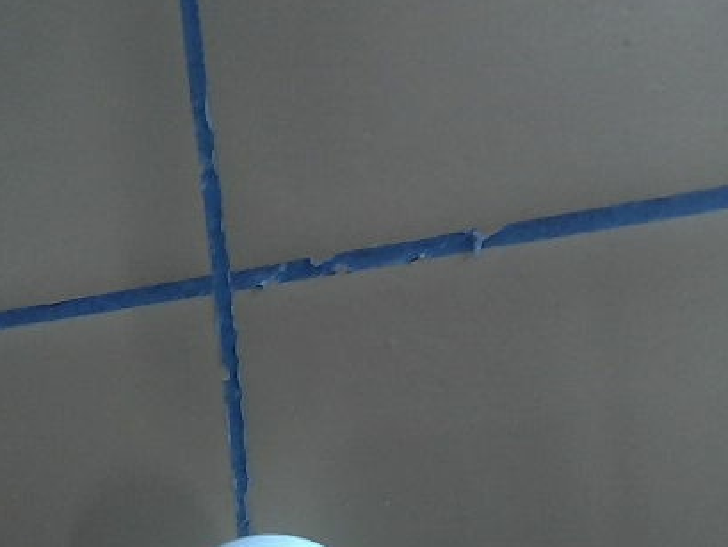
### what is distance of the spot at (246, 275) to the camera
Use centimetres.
40.2 cm

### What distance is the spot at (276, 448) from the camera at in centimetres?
38.6 cm

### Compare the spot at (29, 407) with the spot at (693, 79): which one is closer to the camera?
the spot at (693, 79)

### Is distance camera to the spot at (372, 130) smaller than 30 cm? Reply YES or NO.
NO

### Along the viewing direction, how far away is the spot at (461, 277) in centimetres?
37.5 cm

